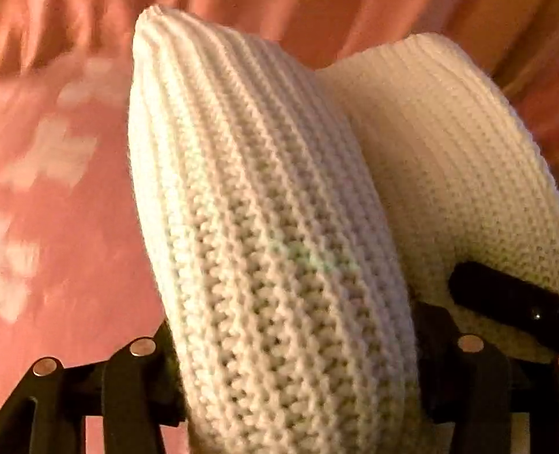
Q: Distance from camera to the point at (62, 55): does it exceed 20cm?
A: yes
Q: The point at (463, 215) is it farther from camera than the white knit garment seen at (272, 248)?
A: yes
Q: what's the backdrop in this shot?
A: Reddish-pink fabric with pale patches
Q: The point at (290, 168) and the point at (158, 49): which is further from the camera?
A: the point at (158, 49)
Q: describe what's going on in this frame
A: A cream ribbed knit item is bunched up between the black gripper parts at the bottom of the view. Another part of similar knit sits behind it on the right, with a black bar-shaped part in front of it. Behind everything is reddish-pink fabric with pale patches, gathered into folds along the top.
